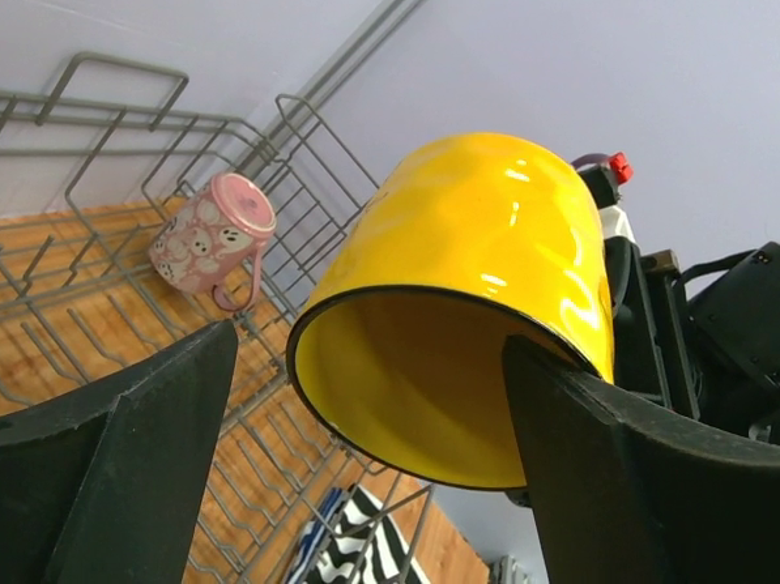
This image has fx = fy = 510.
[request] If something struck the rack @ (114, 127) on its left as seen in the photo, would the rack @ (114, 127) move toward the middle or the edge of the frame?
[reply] the middle
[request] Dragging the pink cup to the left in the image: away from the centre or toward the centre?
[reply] away from the centre
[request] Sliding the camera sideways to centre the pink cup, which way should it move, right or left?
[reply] left
